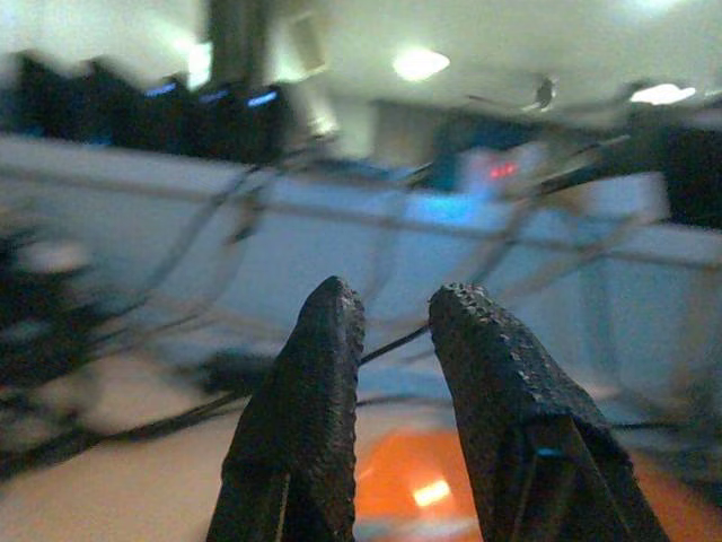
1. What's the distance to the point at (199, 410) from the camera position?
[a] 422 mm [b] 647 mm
a
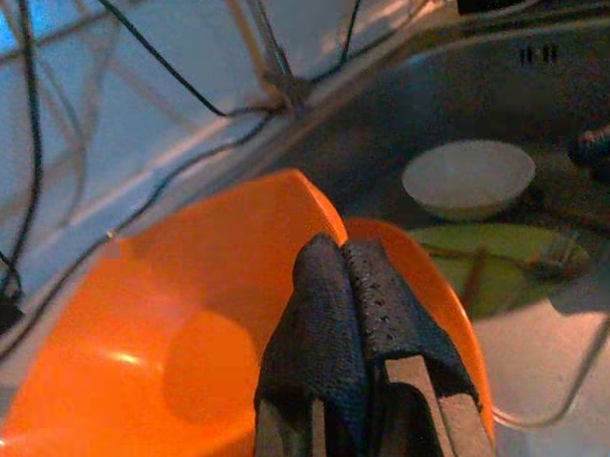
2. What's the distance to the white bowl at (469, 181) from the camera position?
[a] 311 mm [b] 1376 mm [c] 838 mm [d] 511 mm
d
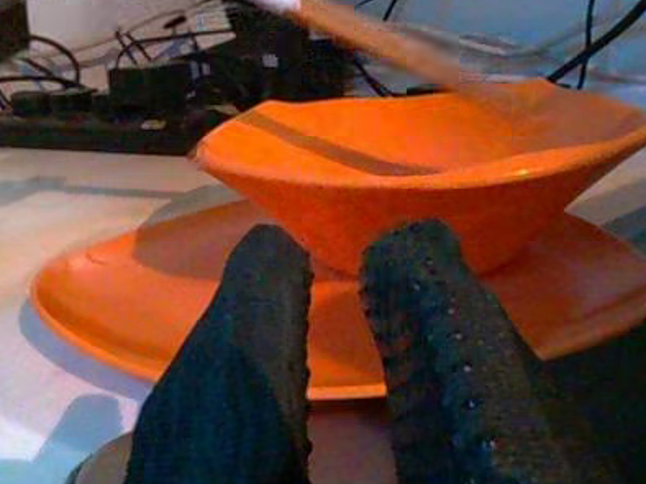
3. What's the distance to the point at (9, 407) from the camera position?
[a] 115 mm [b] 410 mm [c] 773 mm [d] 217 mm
d
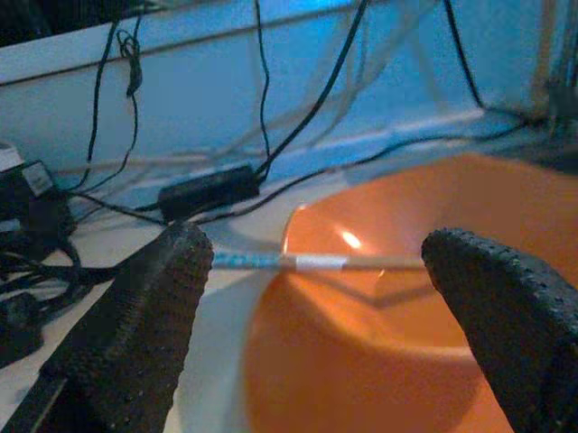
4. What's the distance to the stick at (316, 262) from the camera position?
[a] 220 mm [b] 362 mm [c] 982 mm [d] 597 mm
a
